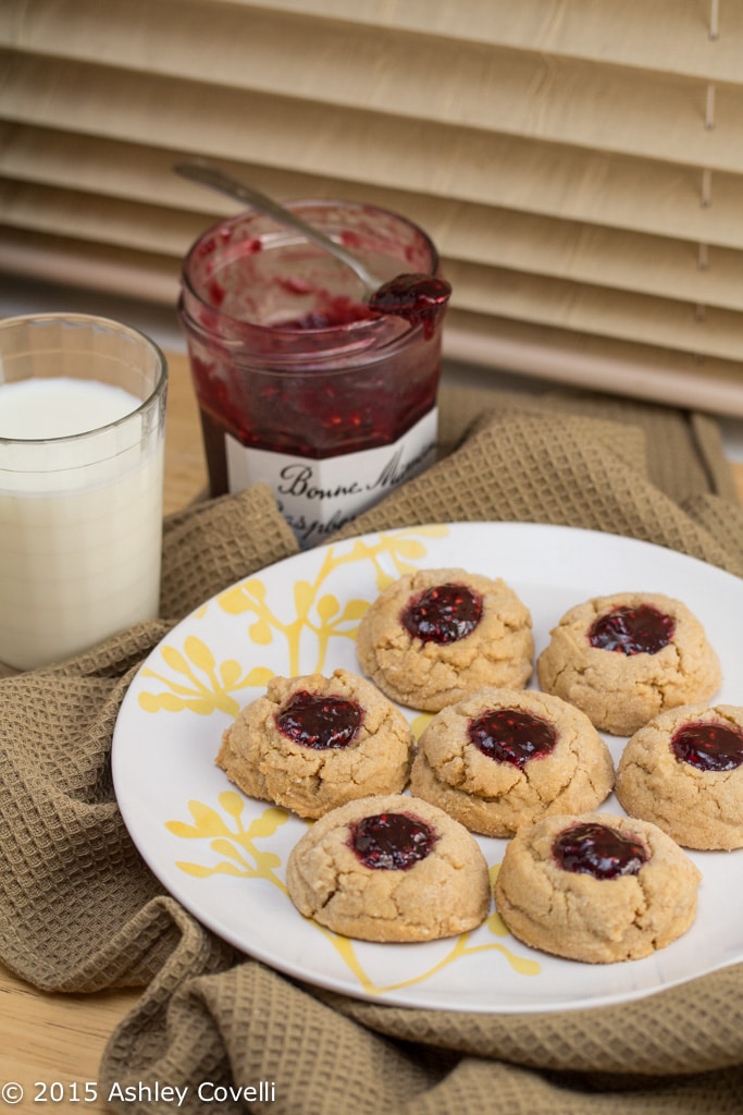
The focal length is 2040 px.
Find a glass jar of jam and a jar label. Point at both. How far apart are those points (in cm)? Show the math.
Glass jar of jam: at (310, 362), depth ≈ 60.9 cm
Jar label: at (332, 478), depth ≈ 62.9 cm
Difference across the image ≈ 3.5 cm
Depth difference = 62.9 - 60.9 = 2.0 cm
Distance = sqrt(difference across the image^2 + depth difference^2) = sqrt(3.5^2 + 2.0^2) = 4.0 cm
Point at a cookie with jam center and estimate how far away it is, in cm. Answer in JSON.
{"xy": [596, 886], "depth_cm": 49.8}
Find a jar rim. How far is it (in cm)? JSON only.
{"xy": [275, 331], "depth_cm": 60.6}
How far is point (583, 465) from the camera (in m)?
0.636
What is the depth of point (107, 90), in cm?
72.6
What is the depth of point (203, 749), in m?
0.560
